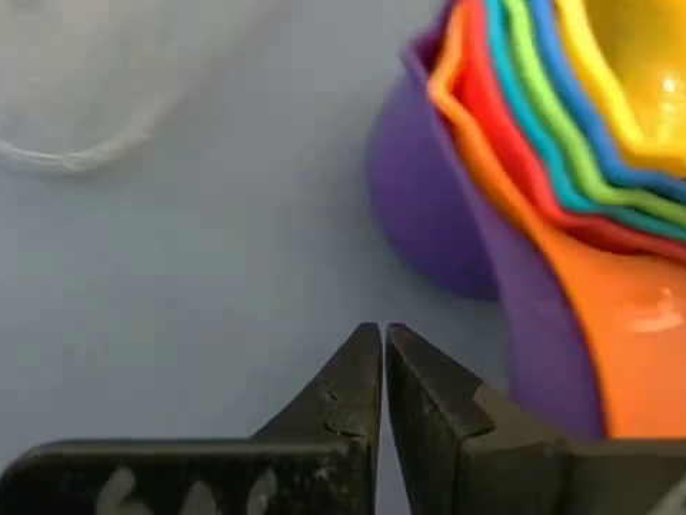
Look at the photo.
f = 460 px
Where along the depth axis is pixel (473, 324), counting from the camera? A rough figure will do.
roughly 7 in
Which one's nearer, pixel (680, 286) or pixel (60, 249)?
pixel (680, 286)
How much distance separates the camera from pixel (166, 92)? A rough figure will do.
roughly 6 in
Find the depth of pixel (119, 83). A rough figure will do.
roughly 6 in
Which is farther from the spot the photo was taken from, pixel (159, 206) or pixel (416, 306)?
pixel (416, 306)
